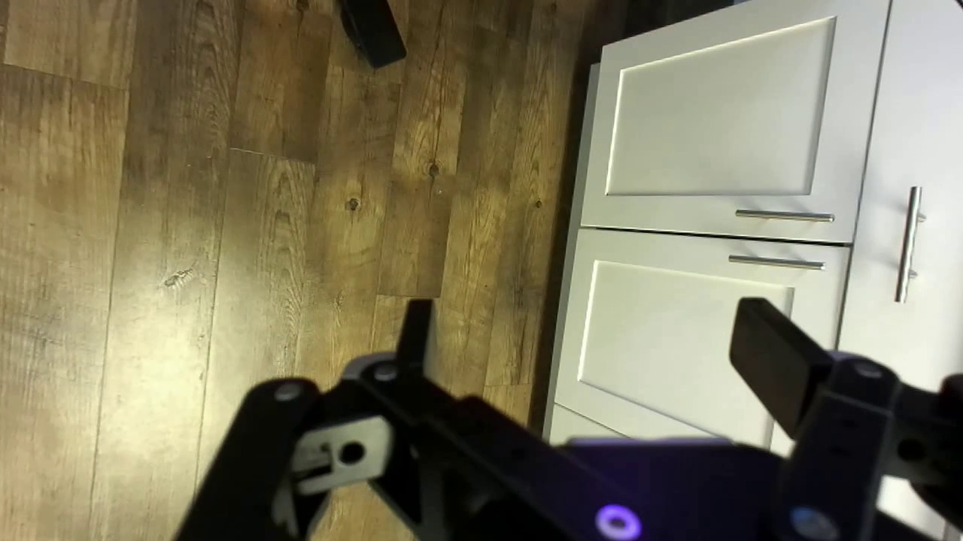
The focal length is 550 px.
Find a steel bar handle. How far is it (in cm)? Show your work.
Pixel: (914, 216)
Endpoints: (902, 302), (920, 186)
Span in the image = √((920 - 902)² + (302 - 186)²) = 117 px
Physical span ≈ 15.4 cm
Depth = focal length · physical span / span in the image = 550 · 15.4 / 117 = 72.4 cm
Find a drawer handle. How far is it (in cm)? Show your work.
Pixel: (794, 264)
Endpoints: (728, 258), (825, 266)
Span in the image = √((825 - 728)² + (266 - 258)²) = 97 px
Physical span ≈ 15.4 cm
Depth = focal length · physical span / span in the image = 550 · 15.4 / 97 = 87.3 cm
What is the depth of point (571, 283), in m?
1.35
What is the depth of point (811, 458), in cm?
8.4
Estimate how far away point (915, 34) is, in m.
0.76
